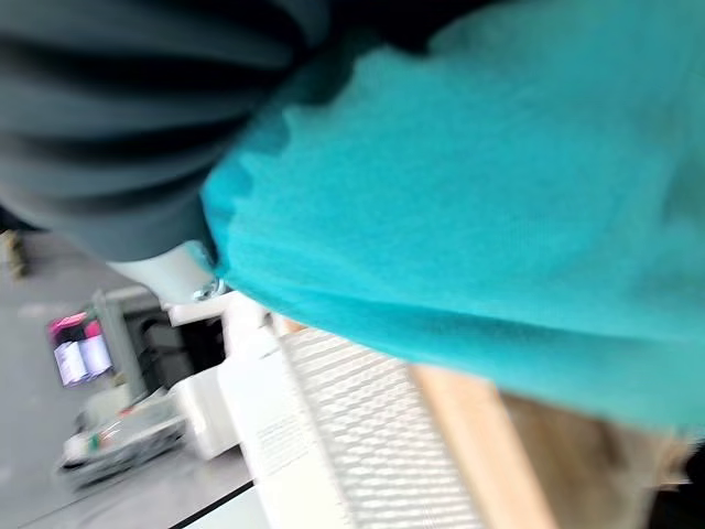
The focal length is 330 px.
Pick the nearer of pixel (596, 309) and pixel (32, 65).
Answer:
pixel (32, 65)
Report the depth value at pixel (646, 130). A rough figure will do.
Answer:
10 centimetres
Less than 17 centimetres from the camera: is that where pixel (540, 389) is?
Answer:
yep
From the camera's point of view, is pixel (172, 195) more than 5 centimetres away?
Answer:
yep
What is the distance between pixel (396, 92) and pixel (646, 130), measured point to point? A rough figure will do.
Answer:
7 centimetres
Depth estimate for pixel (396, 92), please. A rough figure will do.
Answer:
9 centimetres
